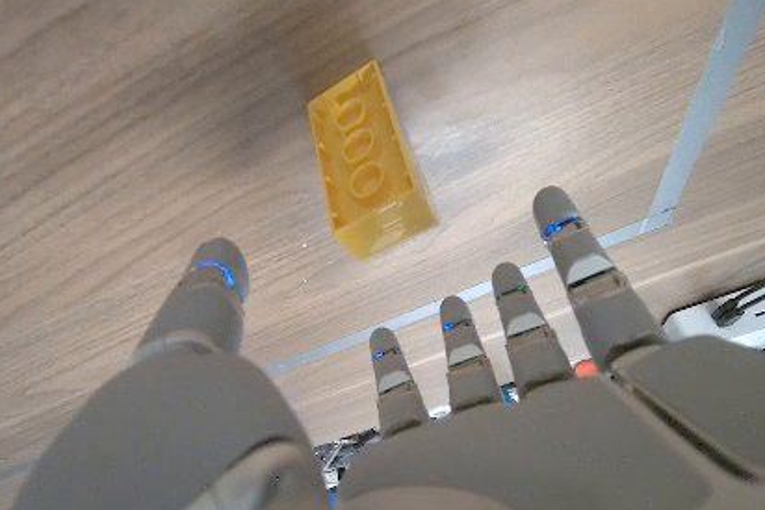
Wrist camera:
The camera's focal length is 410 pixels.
the brick max extent (millimetres): 66
the brick width, estimated (millimetres): 33
the brick camera depth (millimetres): 144
